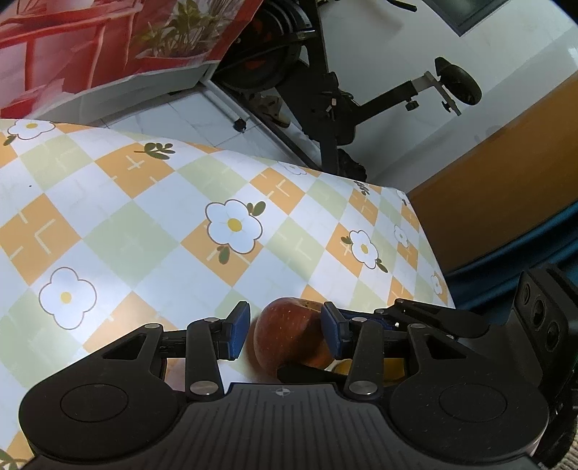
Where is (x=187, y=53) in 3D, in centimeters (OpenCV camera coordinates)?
(-32.7, -65.0, 71.1)

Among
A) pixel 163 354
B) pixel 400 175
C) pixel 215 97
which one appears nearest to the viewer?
pixel 163 354

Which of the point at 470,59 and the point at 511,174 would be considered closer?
the point at 511,174

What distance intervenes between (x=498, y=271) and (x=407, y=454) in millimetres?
942

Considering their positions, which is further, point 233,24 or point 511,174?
point 233,24

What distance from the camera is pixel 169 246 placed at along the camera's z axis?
195 millimetres

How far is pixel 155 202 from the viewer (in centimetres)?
20.4

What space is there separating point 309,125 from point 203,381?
1144mm

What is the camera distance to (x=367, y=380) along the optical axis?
6.4 centimetres

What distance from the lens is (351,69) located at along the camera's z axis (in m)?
1.04

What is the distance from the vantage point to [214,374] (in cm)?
6.8

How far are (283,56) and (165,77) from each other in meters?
0.46

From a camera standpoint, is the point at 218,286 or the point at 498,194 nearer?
the point at 218,286

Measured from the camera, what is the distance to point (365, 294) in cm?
30.0

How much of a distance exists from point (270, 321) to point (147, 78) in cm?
90.2

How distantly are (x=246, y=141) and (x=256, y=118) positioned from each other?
16.1 cm

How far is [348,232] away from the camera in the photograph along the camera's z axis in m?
0.34

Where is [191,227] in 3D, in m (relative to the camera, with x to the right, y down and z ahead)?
(-0.076, -0.014, 0.215)

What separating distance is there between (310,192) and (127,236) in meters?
0.22

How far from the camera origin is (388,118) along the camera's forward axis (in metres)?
1.13

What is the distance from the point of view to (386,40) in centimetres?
89.0

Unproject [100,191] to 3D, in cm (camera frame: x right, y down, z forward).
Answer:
(-14.5, -4.2, 17.7)

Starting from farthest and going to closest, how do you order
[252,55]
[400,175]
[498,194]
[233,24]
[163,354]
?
[400,175] → [252,55] → [233,24] → [498,194] → [163,354]
